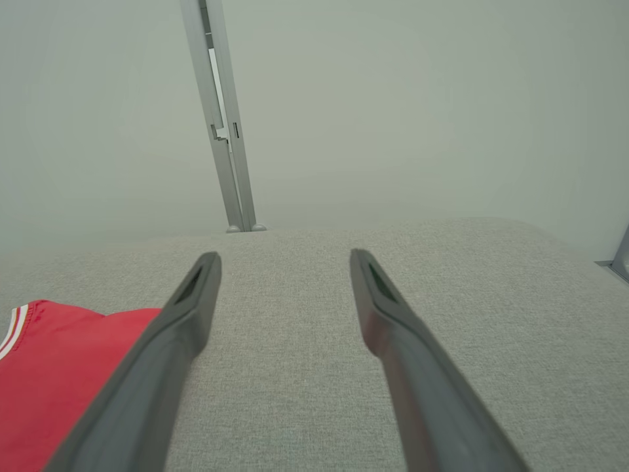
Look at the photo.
Operator: Need to know if the surface at 238,40 is further from the camera than the surface at 12,303.
Robot: Yes.
Operator: Length of the straight line joining the surface at 546,26 and the surface at 90,36?
Robot: Just about 92.3cm.
Operator: What's the z-distance of the surface at 461,261 from the camera?
Robot: Around 42.1cm.
Operator: Depth estimate for the surface at 90,36, please.
Robot: It's about 62.2cm away.
